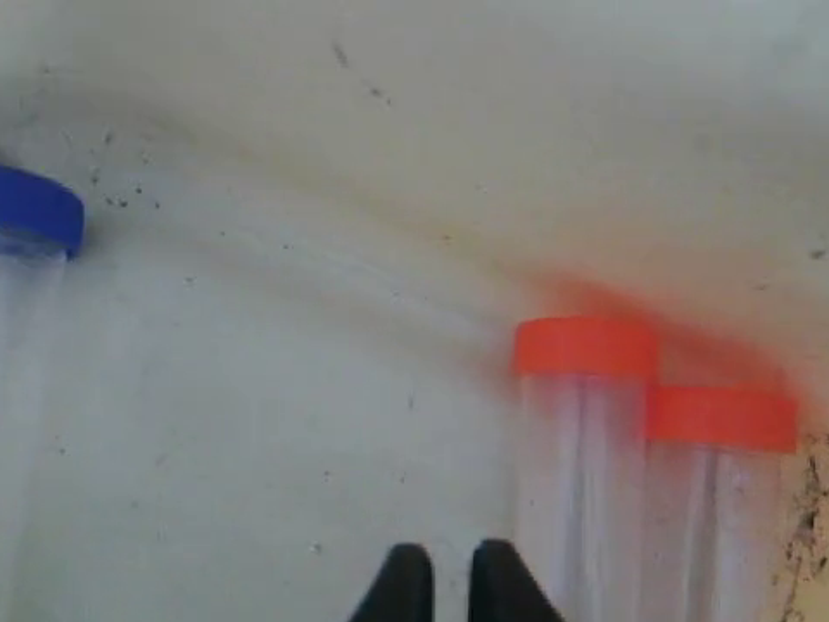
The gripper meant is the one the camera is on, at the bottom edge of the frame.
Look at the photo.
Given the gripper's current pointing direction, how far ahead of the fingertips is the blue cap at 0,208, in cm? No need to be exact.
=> 8 cm
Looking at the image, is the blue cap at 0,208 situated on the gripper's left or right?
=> Left
